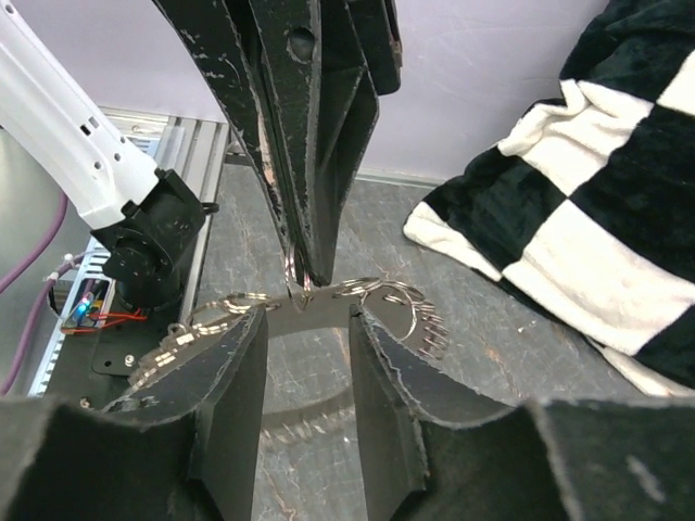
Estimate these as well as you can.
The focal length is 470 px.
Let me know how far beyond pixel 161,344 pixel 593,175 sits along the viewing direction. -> 102 mm
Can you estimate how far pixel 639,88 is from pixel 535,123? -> 109 mm
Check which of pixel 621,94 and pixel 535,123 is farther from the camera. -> pixel 535,123
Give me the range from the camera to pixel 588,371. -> 551 mm
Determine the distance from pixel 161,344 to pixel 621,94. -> 515 mm
